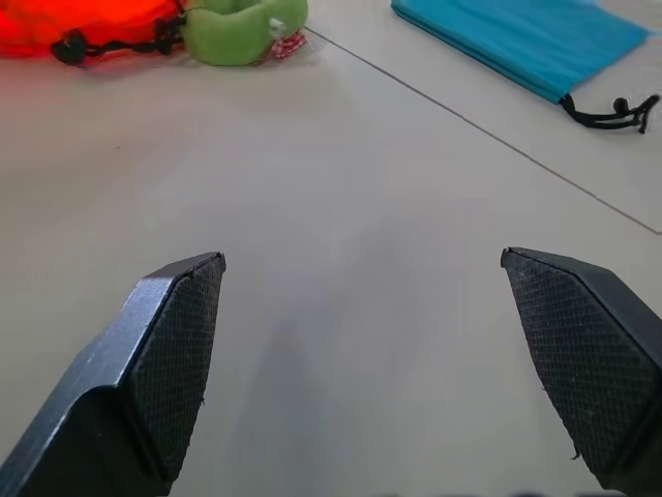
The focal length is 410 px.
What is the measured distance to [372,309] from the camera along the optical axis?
14.8 cm

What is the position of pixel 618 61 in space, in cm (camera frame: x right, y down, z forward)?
(25.6, -16.3, 35.3)

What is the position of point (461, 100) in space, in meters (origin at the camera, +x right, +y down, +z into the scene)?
(0.089, -0.096, 0.265)

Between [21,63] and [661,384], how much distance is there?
0.900 feet

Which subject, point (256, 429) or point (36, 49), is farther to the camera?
point (36, 49)

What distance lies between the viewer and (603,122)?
10.68 inches

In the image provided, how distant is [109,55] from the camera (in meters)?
0.22

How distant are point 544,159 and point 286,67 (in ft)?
0.54

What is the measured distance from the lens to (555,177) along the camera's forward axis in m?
0.23

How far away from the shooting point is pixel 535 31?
13.85 inches

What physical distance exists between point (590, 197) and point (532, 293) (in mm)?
172

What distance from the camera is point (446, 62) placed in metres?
0.29

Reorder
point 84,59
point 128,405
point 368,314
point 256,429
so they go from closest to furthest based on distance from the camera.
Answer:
1. point 128,405
2. point 256,429
3. point 368,314
4. point 84,59

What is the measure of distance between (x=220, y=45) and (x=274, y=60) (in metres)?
0.04

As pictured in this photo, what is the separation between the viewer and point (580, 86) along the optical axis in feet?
1.02

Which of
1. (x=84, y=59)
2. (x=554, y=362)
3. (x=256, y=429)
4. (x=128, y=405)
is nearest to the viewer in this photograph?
(x=128, y=405)

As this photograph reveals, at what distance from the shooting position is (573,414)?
0.07 m

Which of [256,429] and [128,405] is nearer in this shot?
[128,405]

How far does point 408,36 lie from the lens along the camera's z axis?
1.023ft

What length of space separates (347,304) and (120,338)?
0.09 metres

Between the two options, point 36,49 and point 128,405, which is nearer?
point 128,405

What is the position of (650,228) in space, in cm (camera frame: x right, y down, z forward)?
(17.3, -1.1, 21.5)

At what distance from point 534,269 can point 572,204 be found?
15.6 centimetres
